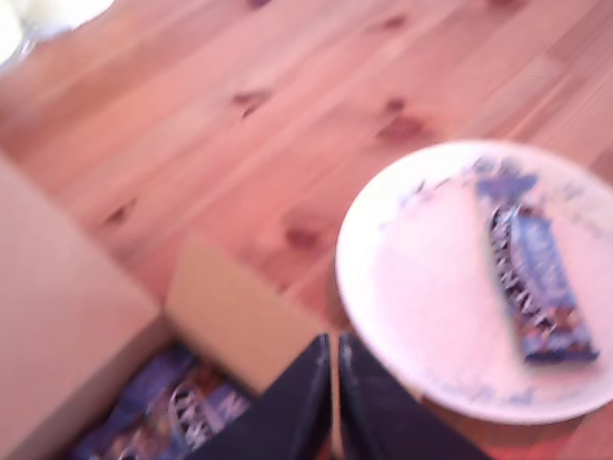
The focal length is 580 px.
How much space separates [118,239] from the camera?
1.397ft

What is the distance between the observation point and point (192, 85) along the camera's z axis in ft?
1.67

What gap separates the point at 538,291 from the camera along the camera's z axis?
35.4cm

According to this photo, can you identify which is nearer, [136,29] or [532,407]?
[532,407]

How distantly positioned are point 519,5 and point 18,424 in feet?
1.72

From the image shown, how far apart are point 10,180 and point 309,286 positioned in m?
0.19

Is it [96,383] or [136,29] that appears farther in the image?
[136,29]

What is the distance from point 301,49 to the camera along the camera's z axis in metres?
0.53

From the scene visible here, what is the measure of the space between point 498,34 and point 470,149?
0.18 m

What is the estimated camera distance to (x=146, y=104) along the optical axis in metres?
0.50

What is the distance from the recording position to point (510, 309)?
1.171 ft

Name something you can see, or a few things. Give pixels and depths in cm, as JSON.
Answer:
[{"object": "plate", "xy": [424, 296], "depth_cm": 37.8}]

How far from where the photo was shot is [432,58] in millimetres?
512

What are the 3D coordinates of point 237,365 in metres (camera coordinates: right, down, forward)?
(-0.033, 0.064, 0.277)

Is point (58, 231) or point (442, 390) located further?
point (442, 390)

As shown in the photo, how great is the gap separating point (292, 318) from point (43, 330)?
0.12 meters

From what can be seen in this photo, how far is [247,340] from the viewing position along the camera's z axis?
269 mm

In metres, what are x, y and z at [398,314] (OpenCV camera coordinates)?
(0.059, 0.054, 0.370)
